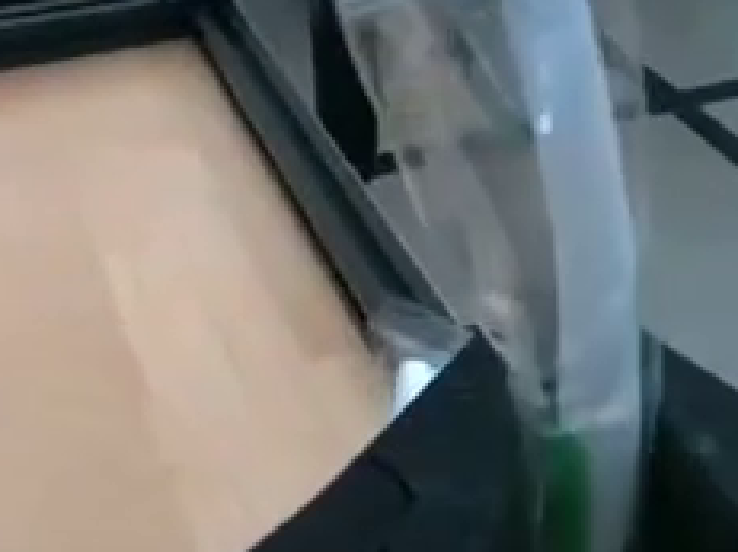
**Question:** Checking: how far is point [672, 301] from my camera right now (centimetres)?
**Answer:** 162.3

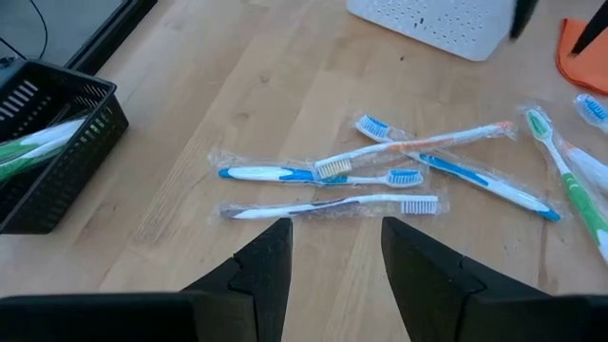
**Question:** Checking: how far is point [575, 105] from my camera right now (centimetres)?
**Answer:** 29.0

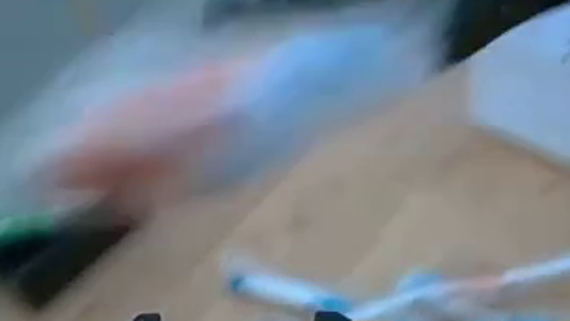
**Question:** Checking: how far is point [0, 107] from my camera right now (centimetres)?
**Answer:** 224.0

